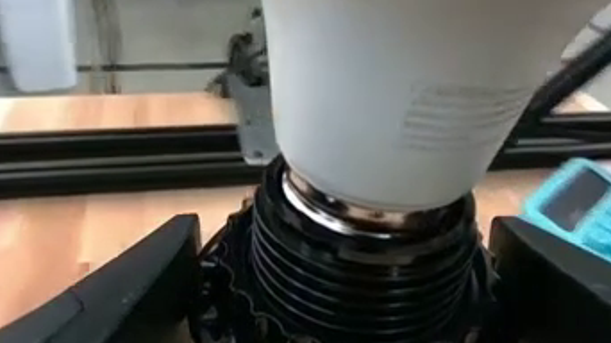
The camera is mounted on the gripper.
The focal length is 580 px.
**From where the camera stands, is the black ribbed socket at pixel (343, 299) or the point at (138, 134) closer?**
black ribbed socket at pixel (343, 299)

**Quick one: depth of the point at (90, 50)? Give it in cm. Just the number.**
247.1

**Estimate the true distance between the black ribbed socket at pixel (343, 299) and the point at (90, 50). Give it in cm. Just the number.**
262.4

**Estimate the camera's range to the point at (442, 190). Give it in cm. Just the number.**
7.8

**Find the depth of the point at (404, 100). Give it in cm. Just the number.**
6.5

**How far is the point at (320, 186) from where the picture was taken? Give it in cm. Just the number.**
8.0

